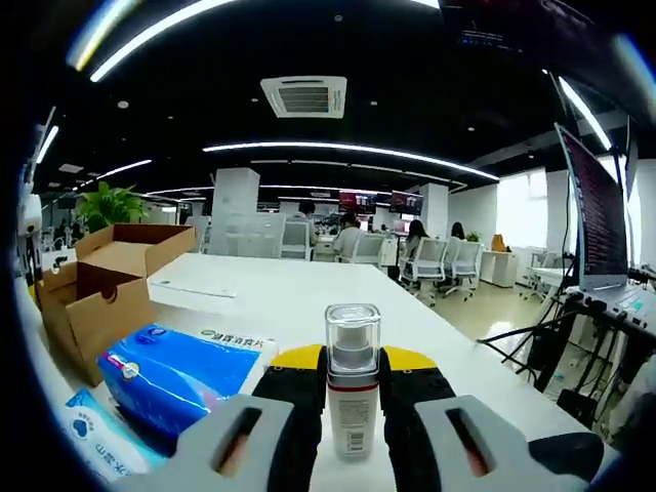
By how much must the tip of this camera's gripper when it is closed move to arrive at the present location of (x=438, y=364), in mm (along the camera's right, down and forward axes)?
(110, 96, 109)

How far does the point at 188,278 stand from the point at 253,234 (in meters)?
0.608

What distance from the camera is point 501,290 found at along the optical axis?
346.6 cm

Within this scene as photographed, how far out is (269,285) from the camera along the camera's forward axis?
57.1 cm

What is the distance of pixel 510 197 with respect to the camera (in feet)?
12.539

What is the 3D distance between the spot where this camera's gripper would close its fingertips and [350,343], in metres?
0.035

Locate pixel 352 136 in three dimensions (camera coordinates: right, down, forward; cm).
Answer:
(10.8, -199.2, 345.4)

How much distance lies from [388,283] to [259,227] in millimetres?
781

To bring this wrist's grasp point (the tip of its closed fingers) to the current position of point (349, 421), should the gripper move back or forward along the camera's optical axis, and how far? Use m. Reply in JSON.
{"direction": "back", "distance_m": 0.041}

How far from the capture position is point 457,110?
221.7cm

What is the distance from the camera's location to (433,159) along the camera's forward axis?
12.892 ft

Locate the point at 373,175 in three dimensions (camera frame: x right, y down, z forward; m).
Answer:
(0.663, -1.766, 4.947)

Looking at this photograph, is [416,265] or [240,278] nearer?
[240,278]

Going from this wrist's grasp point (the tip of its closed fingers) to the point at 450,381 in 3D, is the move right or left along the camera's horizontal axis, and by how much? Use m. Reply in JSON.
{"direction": "right", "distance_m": 0.111}

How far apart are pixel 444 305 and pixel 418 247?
979mm

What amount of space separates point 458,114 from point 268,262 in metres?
3.117

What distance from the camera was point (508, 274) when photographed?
347.3cm

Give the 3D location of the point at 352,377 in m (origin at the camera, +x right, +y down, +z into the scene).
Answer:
(0.003, 0.061, 0.090)

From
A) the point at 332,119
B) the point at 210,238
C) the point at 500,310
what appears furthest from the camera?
the point at 332,119

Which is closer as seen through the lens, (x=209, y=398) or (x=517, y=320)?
(x=209, y=398)

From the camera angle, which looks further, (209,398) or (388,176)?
(388,176)

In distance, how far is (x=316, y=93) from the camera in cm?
199.4

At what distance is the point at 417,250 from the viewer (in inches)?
102.96

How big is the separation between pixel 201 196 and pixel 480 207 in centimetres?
697.6

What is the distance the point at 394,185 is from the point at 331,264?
4587 millimetres

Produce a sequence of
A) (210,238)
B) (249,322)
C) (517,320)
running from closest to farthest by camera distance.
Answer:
1. (249,322)
2. (210,238)
3. (517,320)

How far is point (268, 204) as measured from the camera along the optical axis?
4679 millimetres
